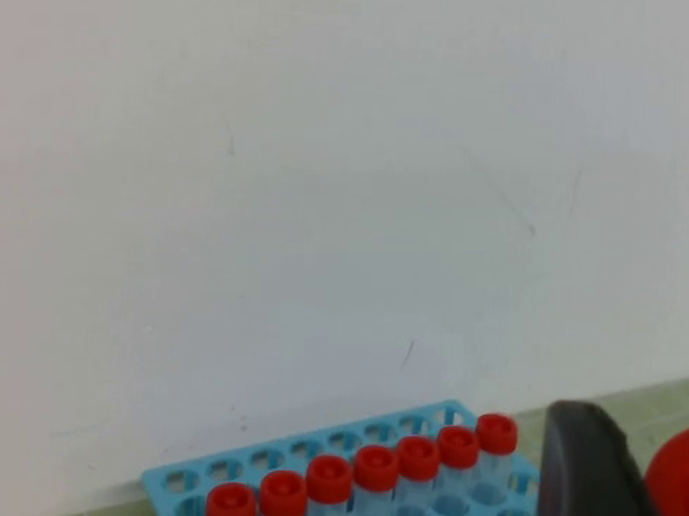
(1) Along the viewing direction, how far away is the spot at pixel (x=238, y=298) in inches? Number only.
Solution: 25.5
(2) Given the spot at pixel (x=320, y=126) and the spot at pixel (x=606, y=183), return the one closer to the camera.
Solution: spot at pixel (x=320, y=126)
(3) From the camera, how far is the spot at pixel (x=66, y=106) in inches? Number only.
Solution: 21.6
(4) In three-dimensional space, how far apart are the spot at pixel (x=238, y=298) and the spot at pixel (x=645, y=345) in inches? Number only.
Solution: 17.3
